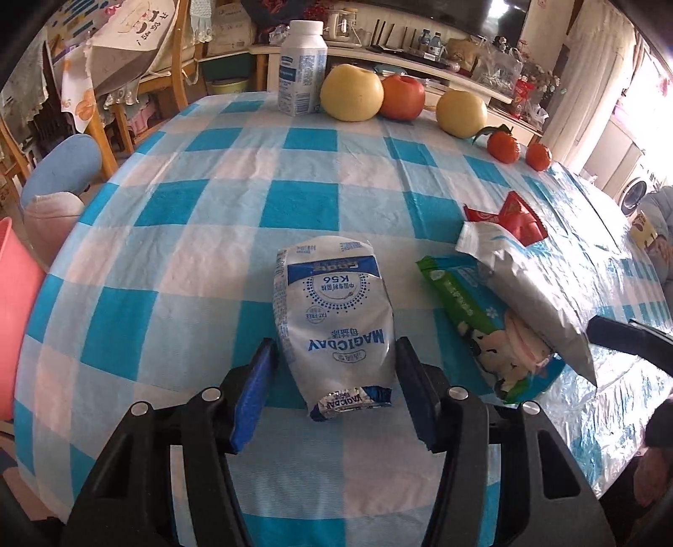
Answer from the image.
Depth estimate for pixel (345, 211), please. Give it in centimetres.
roughly 19 cm
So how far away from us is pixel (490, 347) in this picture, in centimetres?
roughly 11 cm
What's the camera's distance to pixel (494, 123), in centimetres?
roughly 116 cm
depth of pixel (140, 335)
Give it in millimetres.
roughly 115 mm
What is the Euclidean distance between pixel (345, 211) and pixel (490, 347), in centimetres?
roughly 14 cm
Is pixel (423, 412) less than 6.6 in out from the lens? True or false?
true
